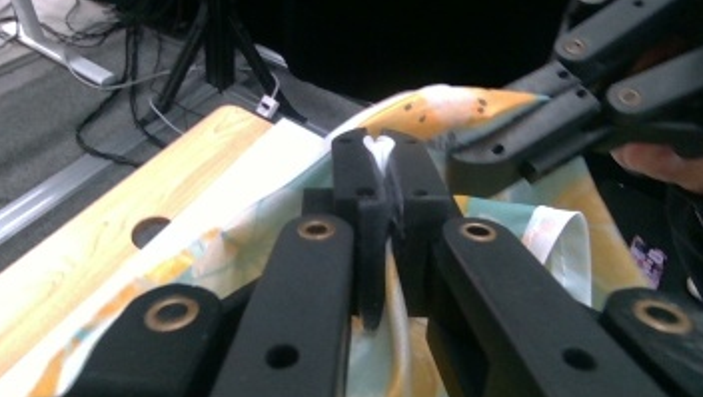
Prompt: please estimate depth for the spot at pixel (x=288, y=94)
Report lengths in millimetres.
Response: The spot at pixel (x=288, y=94) sits about 1753 mm away.

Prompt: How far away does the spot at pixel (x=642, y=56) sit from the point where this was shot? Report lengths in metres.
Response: Roughly 0.178 m from the viewpoint.

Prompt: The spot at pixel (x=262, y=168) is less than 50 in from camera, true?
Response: yes

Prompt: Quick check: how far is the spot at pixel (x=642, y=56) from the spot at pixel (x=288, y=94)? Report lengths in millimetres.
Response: I'd say 1657 mm.

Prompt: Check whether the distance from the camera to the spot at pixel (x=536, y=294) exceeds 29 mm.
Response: yes

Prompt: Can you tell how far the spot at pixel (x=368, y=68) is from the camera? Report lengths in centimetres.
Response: Its depth is about 149.9 cm.

